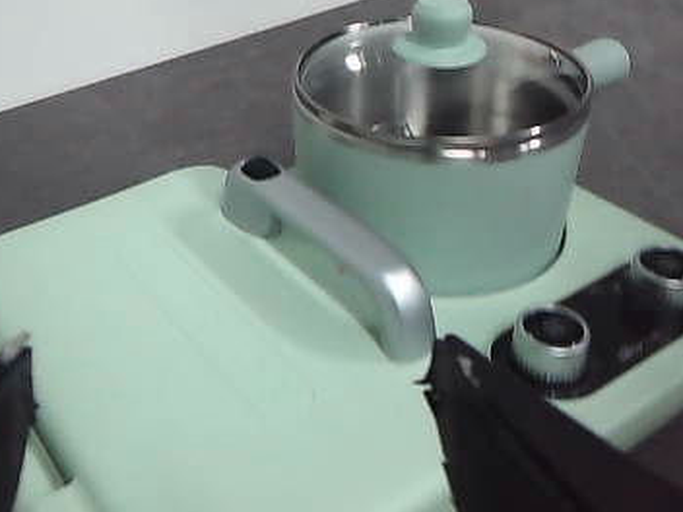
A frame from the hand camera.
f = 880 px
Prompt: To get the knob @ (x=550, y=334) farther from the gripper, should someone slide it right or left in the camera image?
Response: Right

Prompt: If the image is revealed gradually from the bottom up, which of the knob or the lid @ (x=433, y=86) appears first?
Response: The knob

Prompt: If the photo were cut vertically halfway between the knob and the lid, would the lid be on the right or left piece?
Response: Left

